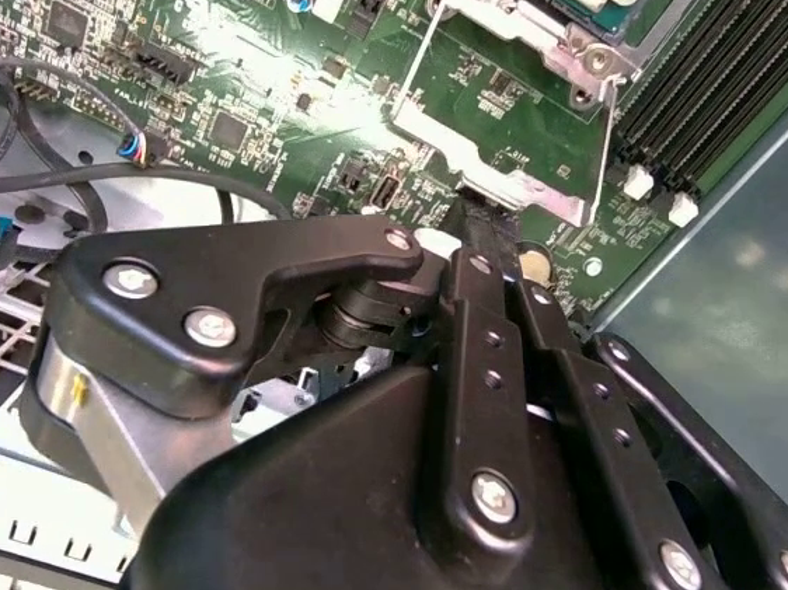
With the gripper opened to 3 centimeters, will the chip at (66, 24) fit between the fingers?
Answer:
Yes
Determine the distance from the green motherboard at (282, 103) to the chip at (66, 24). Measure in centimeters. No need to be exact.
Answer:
It comes to 7 centimeters.
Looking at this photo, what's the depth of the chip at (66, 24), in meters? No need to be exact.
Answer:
It's about 0.18 meters away.
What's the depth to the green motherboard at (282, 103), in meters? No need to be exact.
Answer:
It's about 0.19 meters away.
